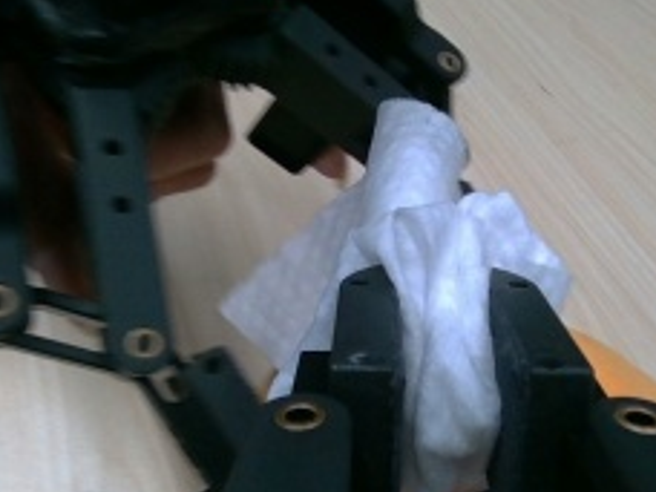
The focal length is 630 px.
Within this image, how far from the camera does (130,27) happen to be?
114 millimetres

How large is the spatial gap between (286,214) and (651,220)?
0.596 feet

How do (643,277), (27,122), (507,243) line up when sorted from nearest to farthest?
1. (507,243)
2. (27,122)
3. (643,277)

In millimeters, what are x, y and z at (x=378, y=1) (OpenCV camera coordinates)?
(11, -54, 140)

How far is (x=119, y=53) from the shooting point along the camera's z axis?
11.5 cm

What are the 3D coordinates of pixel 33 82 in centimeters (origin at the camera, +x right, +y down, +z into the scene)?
(-5.4, -3.0, 12.0)

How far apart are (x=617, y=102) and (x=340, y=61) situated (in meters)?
0.295

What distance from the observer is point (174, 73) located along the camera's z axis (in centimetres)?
12.8

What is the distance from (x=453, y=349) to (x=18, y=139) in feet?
0.303

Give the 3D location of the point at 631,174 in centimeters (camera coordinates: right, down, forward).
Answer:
(16.2, -3.8, 32.5)

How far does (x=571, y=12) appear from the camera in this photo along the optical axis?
43.4 cm

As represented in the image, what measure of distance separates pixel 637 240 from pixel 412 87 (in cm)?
19.8

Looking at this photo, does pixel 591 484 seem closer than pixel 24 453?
Yes

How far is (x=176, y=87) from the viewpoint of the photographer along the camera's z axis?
13.1cm

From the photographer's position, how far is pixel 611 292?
268mm

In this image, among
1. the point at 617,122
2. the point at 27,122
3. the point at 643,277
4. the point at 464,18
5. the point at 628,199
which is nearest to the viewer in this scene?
the point at 27,122

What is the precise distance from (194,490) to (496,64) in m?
0.298

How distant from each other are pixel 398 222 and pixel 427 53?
0.077 m

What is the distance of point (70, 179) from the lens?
13.0 centimetres

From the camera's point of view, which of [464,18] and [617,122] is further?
[464,18]

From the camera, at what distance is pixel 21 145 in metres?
0.121

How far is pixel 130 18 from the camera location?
0.116m
